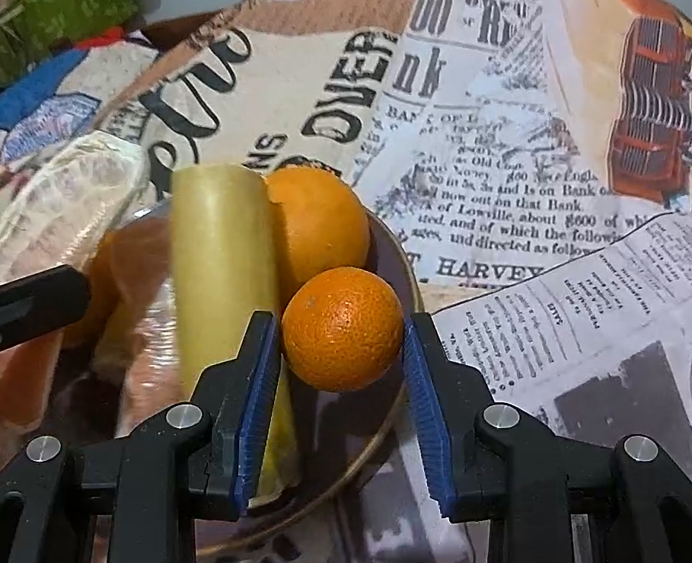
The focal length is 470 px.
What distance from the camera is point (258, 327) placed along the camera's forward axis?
0.11m

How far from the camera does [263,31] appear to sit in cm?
37.6

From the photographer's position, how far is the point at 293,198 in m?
0.18

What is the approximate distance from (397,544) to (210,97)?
0.34 metres

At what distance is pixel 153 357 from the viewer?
0.16 m

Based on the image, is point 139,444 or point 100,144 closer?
point 139,444

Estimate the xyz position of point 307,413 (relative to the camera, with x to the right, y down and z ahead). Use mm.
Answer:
(-13, 47, 163)

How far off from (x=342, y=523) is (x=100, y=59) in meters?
1.00

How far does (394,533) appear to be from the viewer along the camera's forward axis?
0.465 ft

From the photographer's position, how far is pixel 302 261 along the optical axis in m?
0.17

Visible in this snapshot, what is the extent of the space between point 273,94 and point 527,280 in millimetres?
238

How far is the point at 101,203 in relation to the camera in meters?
0.14

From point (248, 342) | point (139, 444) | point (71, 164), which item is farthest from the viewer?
point (71, 164)

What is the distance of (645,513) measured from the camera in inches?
2.20

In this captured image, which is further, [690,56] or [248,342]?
[690,56]

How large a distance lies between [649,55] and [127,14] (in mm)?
1673

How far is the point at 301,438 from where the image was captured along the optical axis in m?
0.16

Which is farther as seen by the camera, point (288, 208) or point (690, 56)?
point (690, 56)

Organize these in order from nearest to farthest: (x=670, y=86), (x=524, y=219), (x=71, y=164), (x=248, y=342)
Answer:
1. (x=248, y=342)
2. (x=71, y=164)
3. (x=524, y=219)
4. (x=670, y=86)

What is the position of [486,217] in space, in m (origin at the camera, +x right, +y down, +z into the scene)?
(0.071, -0.031, 0.229)

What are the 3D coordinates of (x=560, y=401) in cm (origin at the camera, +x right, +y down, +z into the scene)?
(7.9, 4.7, 16.0)

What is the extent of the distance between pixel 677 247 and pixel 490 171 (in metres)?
0.11

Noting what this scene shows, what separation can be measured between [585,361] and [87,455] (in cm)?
16.8
